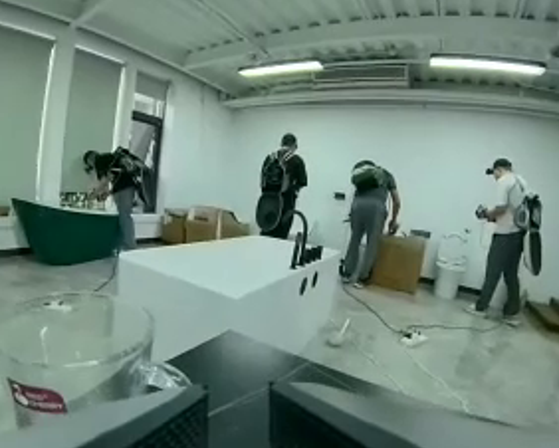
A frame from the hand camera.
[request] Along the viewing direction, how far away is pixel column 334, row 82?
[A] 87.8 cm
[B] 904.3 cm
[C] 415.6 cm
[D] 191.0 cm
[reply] C
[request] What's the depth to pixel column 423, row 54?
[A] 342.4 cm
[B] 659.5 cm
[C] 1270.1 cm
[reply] A
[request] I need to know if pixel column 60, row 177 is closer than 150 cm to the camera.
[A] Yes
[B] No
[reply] B
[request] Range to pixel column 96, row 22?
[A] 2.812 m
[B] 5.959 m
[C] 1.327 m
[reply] A
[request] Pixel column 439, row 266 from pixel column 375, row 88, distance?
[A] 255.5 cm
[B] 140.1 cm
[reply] A
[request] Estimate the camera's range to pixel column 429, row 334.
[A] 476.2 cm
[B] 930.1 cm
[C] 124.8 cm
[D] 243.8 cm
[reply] D
